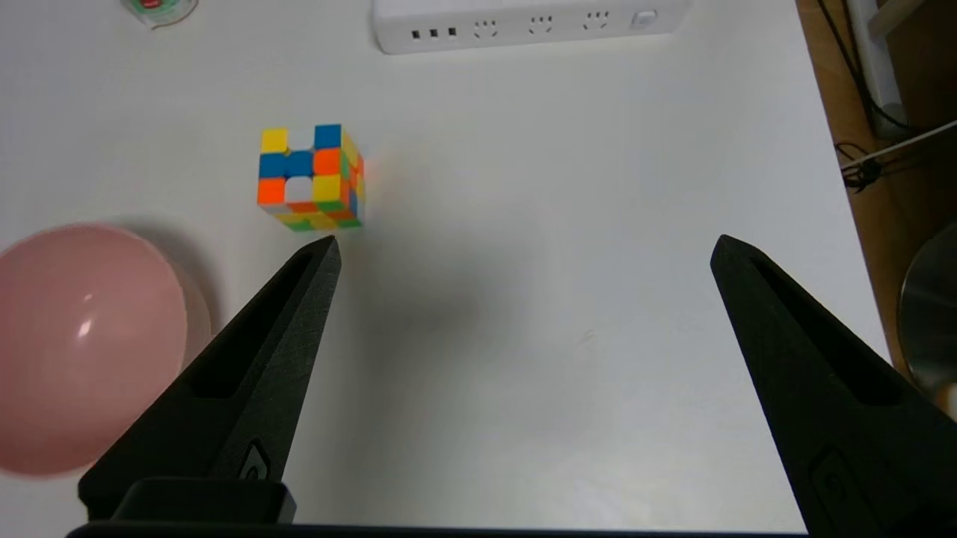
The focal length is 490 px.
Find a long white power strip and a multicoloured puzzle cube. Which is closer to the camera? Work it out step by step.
Long white power strip: at (527, 23), depth ≈ 36.8 cm
Multicoloured puzzle cube: at (311, 178), depth ≈ 31.4 cm
Depths: 31.4 < 36.8
Closer to the camera: multicoloured puzzle cube
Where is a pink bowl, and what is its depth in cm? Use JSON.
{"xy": [82, 347], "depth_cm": 34.1}
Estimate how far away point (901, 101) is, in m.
1.229
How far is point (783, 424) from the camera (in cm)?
8.7
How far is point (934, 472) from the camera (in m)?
0.061
